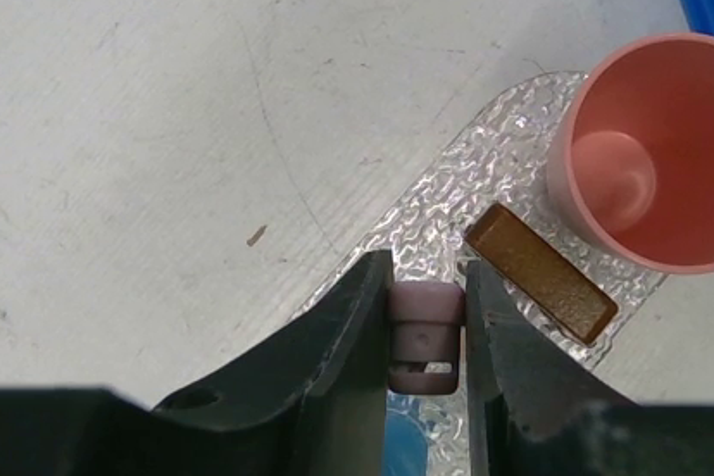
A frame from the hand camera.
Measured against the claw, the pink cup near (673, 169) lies right.
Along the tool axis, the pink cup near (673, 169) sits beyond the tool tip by 12.2 centimeters.
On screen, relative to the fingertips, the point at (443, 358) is lower.
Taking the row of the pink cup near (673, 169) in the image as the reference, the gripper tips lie below it.
